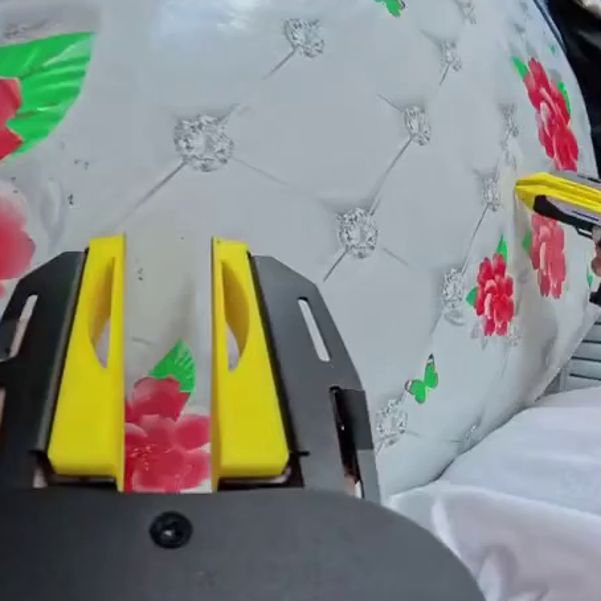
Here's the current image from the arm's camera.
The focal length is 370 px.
Find how much deeper the spot at (x=203, y=148) is than the spot at (x=93, y=94) in this image. Tell me briefly.
4.0cm, approximately.
Quick sanity check: the spot at (x=355, y=278) more than 62cm out from the camera? Yes or no?
No
Can you tell how far the spot at (x=41, y=64) is from the camera? Tell me briefly.
Roughly 14.1cm.
